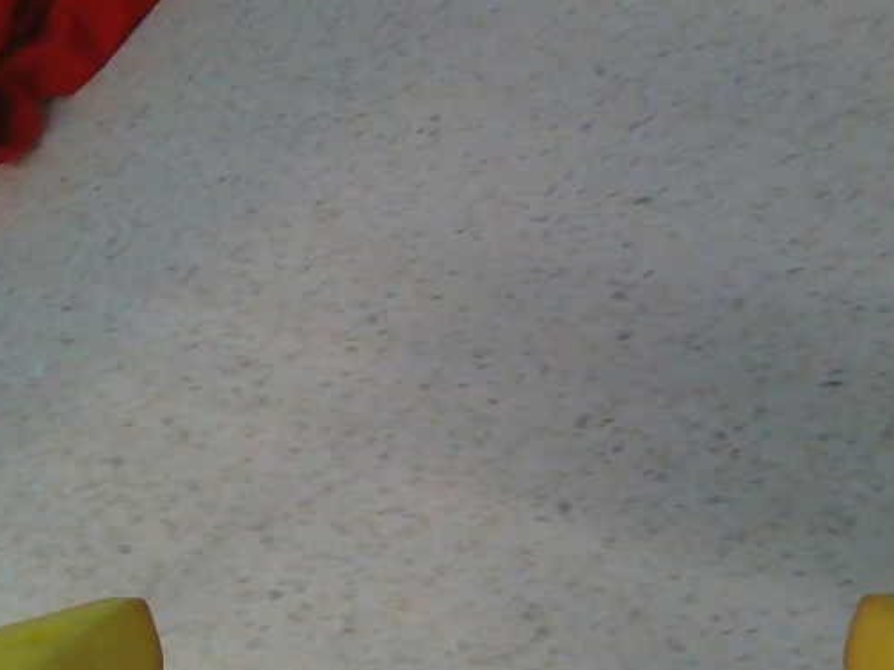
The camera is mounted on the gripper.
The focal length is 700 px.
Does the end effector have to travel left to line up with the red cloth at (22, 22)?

Yes

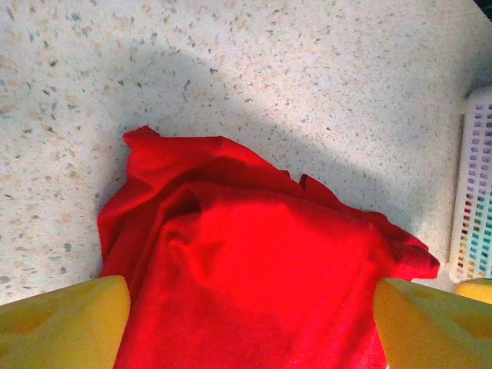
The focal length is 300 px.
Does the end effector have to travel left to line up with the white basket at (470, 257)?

No

